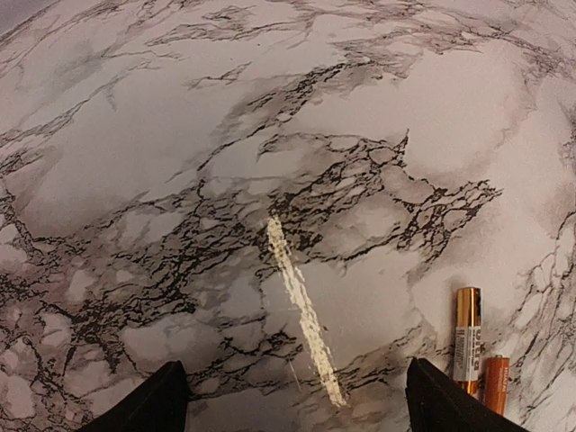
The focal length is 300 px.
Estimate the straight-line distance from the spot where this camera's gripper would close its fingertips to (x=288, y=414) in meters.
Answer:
0.016

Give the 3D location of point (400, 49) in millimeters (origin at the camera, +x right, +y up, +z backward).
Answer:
(66, 106, -159)

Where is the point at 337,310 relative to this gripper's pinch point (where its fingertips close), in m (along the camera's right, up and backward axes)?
(0.015, 0.021, -0.015)

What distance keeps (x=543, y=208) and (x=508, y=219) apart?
0.032m

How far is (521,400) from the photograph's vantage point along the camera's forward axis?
9.6cm

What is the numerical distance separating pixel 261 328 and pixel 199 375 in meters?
0.030

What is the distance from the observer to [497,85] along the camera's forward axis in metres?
0.158

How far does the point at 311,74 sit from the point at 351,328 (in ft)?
0.406

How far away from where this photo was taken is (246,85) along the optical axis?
0.464 ft

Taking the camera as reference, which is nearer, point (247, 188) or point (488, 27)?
point (247, 188)

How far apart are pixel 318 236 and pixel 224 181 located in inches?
1.75

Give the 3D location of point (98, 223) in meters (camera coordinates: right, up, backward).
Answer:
(-0.085, -0.001, -0.114)

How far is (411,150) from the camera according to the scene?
0.438 ft

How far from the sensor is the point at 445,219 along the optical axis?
0.123 metres

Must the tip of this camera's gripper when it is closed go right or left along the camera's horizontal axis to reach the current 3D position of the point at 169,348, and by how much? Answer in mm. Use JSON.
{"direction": "left", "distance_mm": 47}

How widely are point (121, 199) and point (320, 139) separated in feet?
0.305

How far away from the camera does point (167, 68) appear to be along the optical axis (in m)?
0.145

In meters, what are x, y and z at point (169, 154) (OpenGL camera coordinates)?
(-0.055, 0.030, -0.127)

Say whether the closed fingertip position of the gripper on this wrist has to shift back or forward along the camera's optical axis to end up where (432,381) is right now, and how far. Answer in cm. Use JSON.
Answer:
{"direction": "back", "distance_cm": 2.0}

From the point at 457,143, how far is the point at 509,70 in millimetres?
108

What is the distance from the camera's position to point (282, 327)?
10.5 centimetres

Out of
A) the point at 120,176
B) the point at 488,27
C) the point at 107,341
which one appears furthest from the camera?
the point at 488,27

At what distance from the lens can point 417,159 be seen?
0.433ft

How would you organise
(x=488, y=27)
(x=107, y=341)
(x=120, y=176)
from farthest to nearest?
(x=488, y=27)
(x=120, y=176)
(x=107, y=341)

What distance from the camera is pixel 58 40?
0.159 meters

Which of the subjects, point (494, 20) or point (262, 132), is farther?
point (494, 20)

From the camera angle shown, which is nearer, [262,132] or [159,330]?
[159,330]
